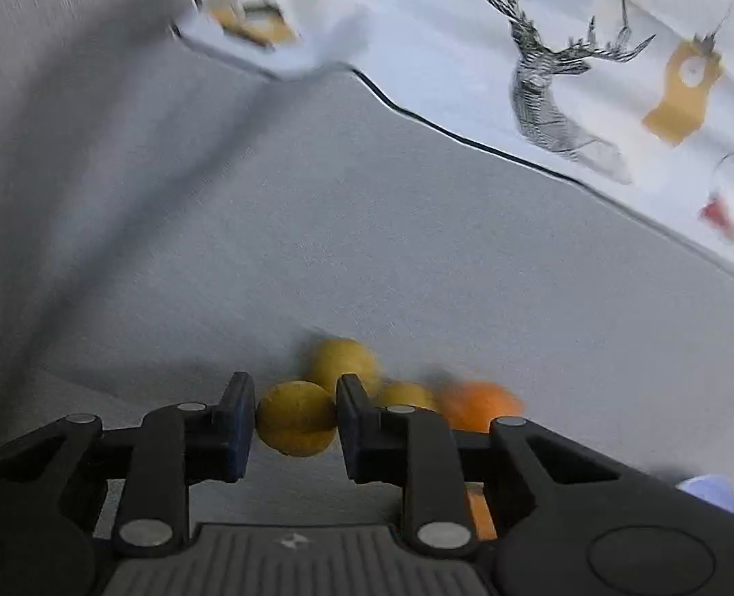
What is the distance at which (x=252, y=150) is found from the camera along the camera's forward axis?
0.24m

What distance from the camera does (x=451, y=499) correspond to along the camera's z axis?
74 millimetres

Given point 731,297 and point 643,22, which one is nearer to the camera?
point 643,22

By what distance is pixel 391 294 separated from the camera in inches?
9.61

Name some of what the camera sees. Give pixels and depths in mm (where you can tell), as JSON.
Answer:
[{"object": "yellow lemon", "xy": [295, 419], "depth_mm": 136}, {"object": "lemons", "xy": [346, 363]}, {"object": "orange", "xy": [479, 404], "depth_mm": 203}]

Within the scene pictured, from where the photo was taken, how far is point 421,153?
0.29 metres

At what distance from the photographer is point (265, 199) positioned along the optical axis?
232mm

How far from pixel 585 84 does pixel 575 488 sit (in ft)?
1.35

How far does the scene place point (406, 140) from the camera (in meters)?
0.29

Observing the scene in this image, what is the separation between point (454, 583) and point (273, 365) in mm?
159

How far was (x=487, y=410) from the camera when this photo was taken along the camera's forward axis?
20.2cm

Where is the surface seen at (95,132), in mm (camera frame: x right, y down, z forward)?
(-123, -75, 200)

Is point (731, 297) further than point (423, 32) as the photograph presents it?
Yes

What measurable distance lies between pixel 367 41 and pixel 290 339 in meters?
0.20

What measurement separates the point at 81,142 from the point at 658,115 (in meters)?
0.47

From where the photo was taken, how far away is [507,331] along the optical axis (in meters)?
0.27

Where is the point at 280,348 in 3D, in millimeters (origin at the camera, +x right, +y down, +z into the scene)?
(-36, 21, 211)

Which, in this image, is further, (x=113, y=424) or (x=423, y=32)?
(x=423, y=32)
